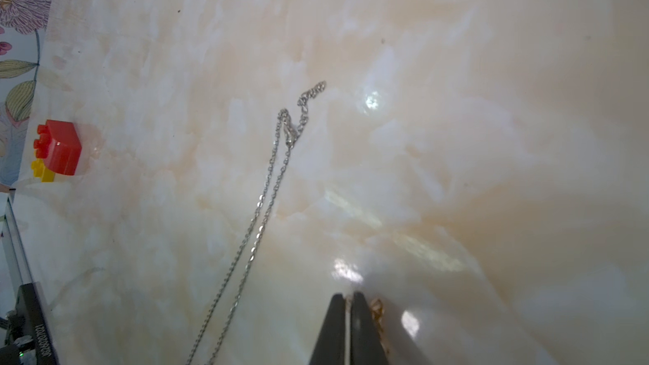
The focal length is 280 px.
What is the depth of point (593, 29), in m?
0.070
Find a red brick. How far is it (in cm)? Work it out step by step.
Position in the image: (60, 150)
Edge pixels: (52, 172), (63, 121)
Span in pixels = √((63 − 52)² + (172 − 121)²) = 52 px
True span ≈ 4.9 cm
Distance = focal length × true span ÷ span in pixels = 280 × 4.9 ÷ 52 = 26.4 cm
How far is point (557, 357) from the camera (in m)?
0.069
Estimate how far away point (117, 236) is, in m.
0.215
